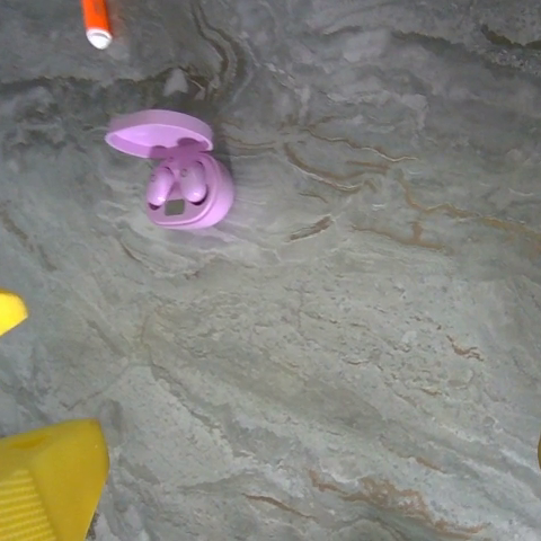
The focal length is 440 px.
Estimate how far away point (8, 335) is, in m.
0.348
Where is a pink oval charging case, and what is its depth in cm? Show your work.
Pixel: (191, 192)
Edges: (144, 110), (209, 225)
Apparent size = sqrt((209 - 144)^2 + (225 - 110)^2) = 132 px
Physical size: about 6.3 cm
Distance = focal length * physical size / apparent size = 440 * 6.3 / 132 = 21.0 cm
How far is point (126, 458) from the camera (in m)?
0.261
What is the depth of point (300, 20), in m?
0.234
